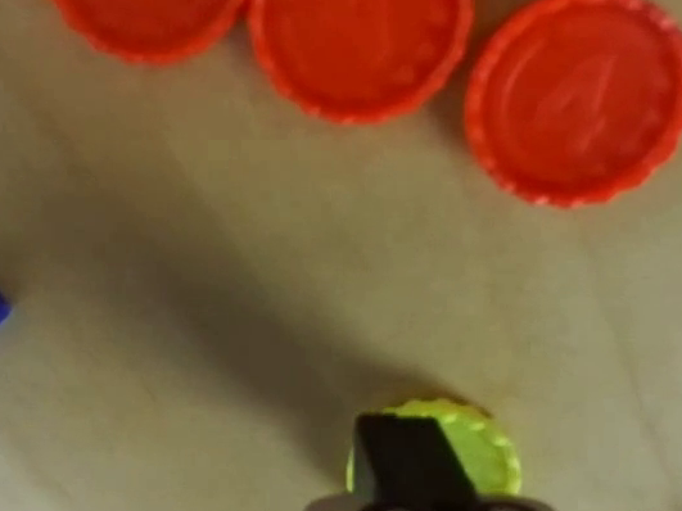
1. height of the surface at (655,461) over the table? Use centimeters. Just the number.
0
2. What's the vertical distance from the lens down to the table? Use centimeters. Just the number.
15
